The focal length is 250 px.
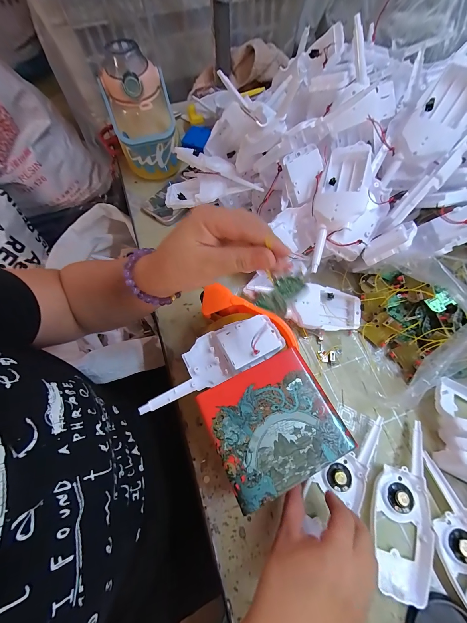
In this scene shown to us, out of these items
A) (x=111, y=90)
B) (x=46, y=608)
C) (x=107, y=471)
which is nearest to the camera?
(x=46, y=608)

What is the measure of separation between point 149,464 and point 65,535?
0.185 metres

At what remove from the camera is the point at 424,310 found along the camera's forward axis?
0.343 m

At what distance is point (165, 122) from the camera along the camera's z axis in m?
0.463

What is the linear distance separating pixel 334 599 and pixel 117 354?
38.6 cm

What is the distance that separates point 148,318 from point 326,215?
16.22 inches

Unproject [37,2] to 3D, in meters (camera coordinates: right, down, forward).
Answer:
(-0.423, -0.668, 0.534)

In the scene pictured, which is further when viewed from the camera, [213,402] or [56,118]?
[56,118]

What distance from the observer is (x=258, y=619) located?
18.6 centimetres

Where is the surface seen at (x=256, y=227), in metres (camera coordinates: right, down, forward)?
(0.016, -0.060, 0.176)

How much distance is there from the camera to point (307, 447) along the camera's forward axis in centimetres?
22.4

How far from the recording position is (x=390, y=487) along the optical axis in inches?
11.07

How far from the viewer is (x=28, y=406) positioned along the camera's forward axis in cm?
19.9

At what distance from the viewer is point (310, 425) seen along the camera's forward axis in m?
0.231

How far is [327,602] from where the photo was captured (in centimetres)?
17.7

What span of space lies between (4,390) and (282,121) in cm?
40.6

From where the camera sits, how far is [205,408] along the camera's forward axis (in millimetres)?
240

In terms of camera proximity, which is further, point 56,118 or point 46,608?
point 56,118

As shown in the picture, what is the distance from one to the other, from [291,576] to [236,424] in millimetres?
114

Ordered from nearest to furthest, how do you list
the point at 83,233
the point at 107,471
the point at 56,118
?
1. the point at 107,471
2. the point at 83,233
3. the point at 56,118

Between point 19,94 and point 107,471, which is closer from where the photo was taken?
point 107,471

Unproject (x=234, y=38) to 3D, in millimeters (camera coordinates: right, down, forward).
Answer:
(4, -722, 654)

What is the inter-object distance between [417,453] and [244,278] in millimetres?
314
